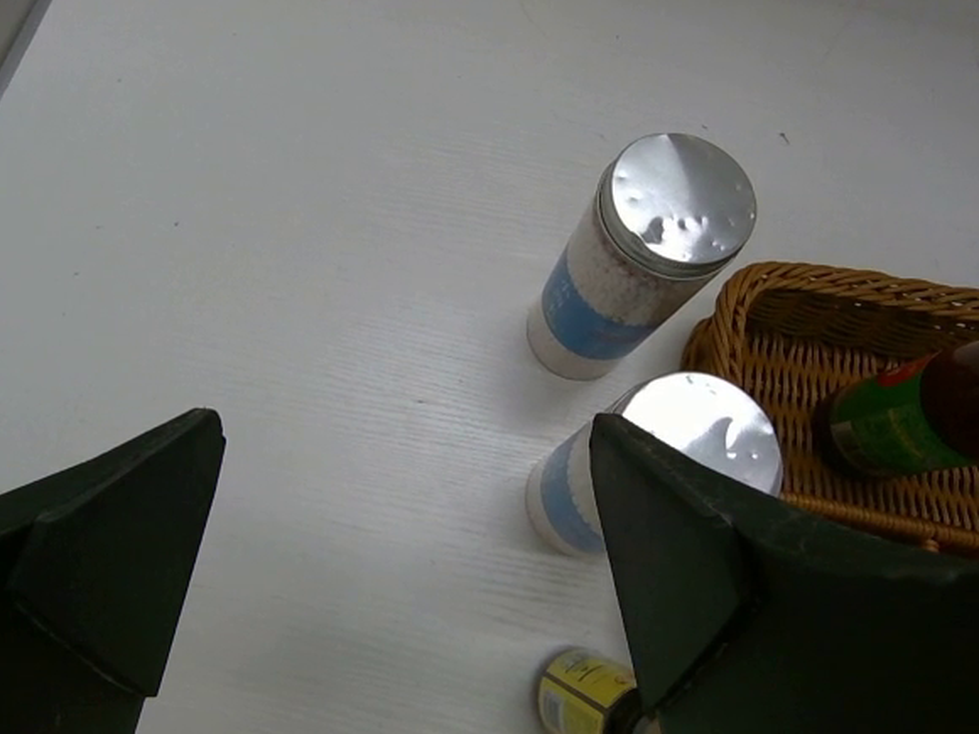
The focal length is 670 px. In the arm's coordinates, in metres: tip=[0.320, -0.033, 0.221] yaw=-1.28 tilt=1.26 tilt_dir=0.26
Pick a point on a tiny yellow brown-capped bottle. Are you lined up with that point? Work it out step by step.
Tiny yellow brown-capped bottle: at (586, 692)
Where the gripper would land if it went straight down: (380, 530)
Gap right in the image ≈ 0.082 m
Gap up in the image ≈ -0.069 m
Image right, in the arm's axes = (cos(yaw), sin(yaw)) = (cos(-1.28), sin(-1.28)) = (0.287, -0.958)
Image up, in the arm's axes = (-sin(yaw), cos(yaw)) = (0.958, 0.287)
Move = gap right × image right + gap up × image up = 0.082 × (0.287, -0.958) + (-0.069) × (0.958, 0.287) = (-0.043, -0.098) m
New position = tip + move = (0.320, -0.033) + (-0.043, -0.098) = (0.277, -0.131) m
Length of the move = √((-0.043)² + (-0.098)²) = 0.107 m
Lined up (within 0.02 m)? 0.107 ≥ 0.02, so no
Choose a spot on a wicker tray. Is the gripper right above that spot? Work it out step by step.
Wicker tray: at (794, 333)
Where the gripper would land if it went straight down: (380, 530)
Gap right in the image ≈ 0.234 m
Gap up in the image ≈ 0.110 m
Image right, in the arm's axes = (cos(yaw), sin(yaw)) = (cos(-1.28), sin(-1.28)) = (0.287, -0.958)
Image up, in the arm's axes = (-sin(yaw), cos(yaw)) = (0.958, 0.287)
Move = gap right × image right + gap up × image up = 0.234 × (0.287, -0.958) + 0.110 × (0.958, 0.287) = (0.173, -0.193) m
New position = tip + move = (0.320, -0.033) + (0.173, -0.193) = (0.493, -0.226) m
Length of the move = √(0.173² + (-0.193)²) = 0.259 m
Lined up (within 0.02 m)? 0.259 ≥ 0.02, so no
